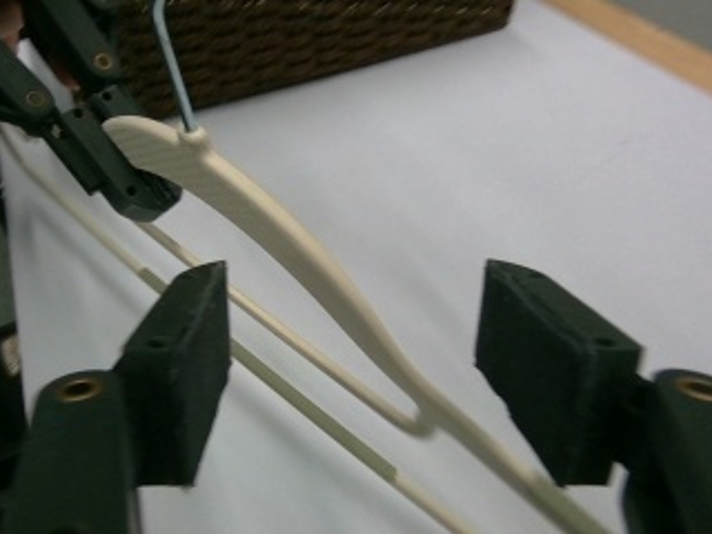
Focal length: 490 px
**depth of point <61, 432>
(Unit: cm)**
5.6 cm

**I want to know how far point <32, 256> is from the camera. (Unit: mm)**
269 mm

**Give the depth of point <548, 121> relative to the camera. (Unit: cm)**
36.5 cm

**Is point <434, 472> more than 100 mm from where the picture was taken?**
Yes

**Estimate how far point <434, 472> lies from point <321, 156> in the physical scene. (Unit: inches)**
8.4 in

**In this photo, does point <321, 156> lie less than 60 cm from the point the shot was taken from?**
Yes

